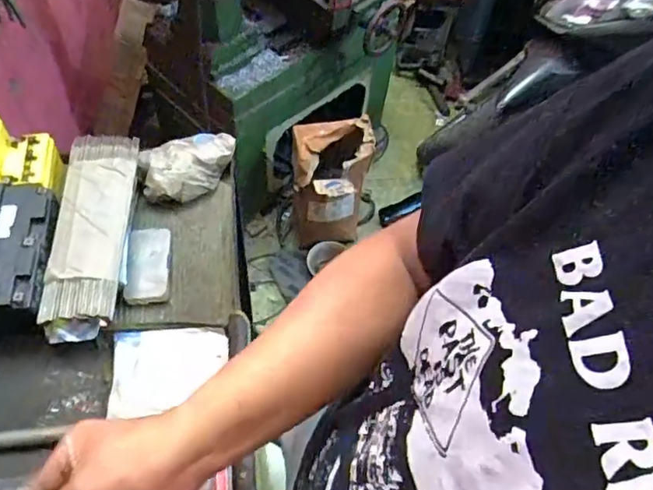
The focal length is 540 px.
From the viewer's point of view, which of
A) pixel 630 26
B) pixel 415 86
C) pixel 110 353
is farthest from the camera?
pixel 415 86

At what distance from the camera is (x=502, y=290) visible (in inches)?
11.55

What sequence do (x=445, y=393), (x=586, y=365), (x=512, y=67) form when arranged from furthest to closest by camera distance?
1. (x=512, y=67)
2. (x=445, y=393)
3. (x=586, y=365)

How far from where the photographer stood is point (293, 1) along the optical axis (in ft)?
4.381

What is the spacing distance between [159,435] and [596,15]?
1434 mm

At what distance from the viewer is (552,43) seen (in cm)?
141.1

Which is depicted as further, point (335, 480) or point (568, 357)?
point (335, 480)

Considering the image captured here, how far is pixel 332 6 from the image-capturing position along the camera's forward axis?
133.1 cm

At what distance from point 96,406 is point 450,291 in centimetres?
60.4

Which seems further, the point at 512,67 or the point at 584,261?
the point at 512,67

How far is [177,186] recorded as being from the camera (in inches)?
34.90

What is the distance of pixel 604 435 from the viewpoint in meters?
0.227

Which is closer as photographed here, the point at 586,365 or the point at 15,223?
the point at 586,365

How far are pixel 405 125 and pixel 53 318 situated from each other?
1.520 m

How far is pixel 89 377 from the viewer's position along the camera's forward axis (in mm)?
750

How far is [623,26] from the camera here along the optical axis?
51.33 inches

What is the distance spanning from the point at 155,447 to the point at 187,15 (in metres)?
1.219

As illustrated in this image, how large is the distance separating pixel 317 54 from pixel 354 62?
5.36 inches

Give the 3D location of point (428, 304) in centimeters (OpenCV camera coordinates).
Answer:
(6.3, 3.7, 34.0)

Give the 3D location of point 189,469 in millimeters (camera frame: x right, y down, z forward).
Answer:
(-94, 153, 367)

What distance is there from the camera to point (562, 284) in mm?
264

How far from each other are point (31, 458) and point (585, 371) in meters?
0.704

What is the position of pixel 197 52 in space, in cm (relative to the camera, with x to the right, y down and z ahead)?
(-34.3, -51.0, 139.1)
